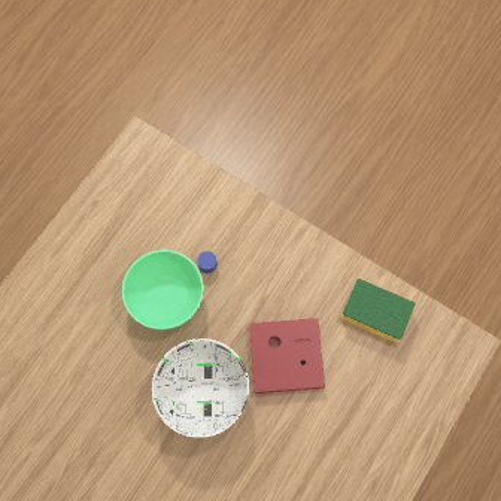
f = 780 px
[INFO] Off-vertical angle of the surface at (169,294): 90°
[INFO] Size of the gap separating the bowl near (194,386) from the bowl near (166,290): 3.0 centimeters
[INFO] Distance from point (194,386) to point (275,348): 12.8 centimeters
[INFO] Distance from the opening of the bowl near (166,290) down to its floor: 4.4 centimeters
